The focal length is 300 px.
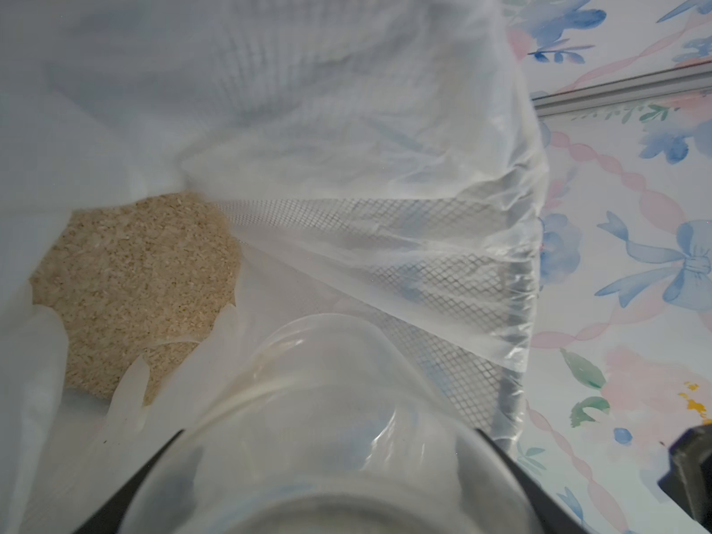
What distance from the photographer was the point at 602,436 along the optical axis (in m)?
0.647

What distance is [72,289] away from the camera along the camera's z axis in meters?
0.189

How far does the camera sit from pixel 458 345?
158 mm

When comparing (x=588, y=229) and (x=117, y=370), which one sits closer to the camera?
(x=117, y=370)

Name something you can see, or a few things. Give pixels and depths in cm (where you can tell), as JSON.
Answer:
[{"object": "clear glass jar", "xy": [325, 416]}, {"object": "moldy rice", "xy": [135, 286], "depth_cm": 21.8}]

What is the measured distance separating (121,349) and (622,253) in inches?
31.74

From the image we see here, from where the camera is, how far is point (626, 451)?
62.4 cm

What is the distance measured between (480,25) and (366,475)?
9.1 cm

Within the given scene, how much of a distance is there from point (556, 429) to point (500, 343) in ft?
2.407

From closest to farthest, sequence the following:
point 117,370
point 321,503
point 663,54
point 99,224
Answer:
point 321,503, point 99,224, point 117,370, point 663,54

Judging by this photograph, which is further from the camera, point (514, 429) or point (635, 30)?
point (635, 30)

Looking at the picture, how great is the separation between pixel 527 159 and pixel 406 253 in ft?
0.222

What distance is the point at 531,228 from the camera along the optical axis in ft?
0.349

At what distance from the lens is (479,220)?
0.112 metres

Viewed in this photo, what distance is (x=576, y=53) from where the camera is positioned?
1.687ft

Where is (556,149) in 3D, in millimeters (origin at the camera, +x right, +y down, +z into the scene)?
(423, -236, 685)

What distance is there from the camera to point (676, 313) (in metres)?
0.577

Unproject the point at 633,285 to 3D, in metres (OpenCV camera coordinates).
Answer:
(0.518, 0.034, 0.613)
